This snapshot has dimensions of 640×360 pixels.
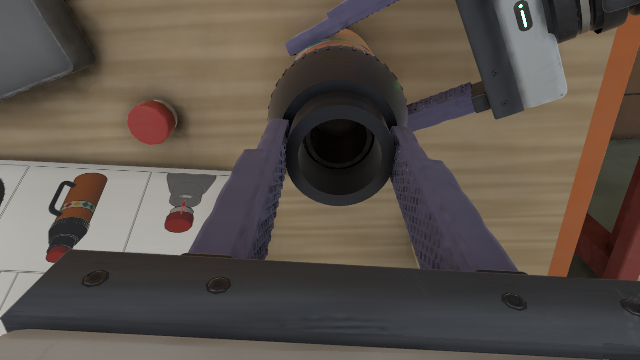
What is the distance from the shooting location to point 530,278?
7.9 cm

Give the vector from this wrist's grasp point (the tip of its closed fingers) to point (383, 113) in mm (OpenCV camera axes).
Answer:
(25, -16, -4)

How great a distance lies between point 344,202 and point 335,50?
9.0 centimetres

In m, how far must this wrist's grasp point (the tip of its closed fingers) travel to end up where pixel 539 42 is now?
0.149

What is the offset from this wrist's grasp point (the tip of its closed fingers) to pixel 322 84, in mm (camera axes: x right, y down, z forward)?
(-9, -30, -10)

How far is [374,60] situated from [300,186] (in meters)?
0.089

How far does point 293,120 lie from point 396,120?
0.058 m

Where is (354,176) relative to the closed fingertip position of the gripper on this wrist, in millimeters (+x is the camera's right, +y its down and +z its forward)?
(9, 19, 4)

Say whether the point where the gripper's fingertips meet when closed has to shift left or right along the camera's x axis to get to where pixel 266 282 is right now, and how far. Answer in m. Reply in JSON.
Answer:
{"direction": "left", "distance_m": 0.021}

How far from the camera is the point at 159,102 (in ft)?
1.337

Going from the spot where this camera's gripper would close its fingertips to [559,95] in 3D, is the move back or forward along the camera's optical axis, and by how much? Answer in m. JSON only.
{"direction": "forward", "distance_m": 0.042}

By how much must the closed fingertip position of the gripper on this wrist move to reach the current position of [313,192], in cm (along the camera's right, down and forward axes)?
(-1.4, 2.8, -1.2)

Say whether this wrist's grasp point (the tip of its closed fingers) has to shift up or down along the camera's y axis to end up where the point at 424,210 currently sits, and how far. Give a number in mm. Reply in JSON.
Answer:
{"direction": "down", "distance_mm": 32}

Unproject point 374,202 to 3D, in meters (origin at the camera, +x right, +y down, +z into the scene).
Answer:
(0.071, 0.029, 0.479)

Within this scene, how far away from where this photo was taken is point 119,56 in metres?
0.401

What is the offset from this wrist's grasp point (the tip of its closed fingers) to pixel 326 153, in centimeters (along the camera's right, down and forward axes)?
(-0.6, 0.4, 2.3)

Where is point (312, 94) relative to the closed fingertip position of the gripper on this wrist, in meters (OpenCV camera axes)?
(-0.015, -0.025, -0.008)

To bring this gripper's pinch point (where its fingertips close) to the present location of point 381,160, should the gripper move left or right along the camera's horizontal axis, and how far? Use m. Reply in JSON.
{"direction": "right", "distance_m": 0.021}

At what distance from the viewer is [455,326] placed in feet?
0.218

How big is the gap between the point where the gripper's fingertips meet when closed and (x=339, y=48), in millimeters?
58
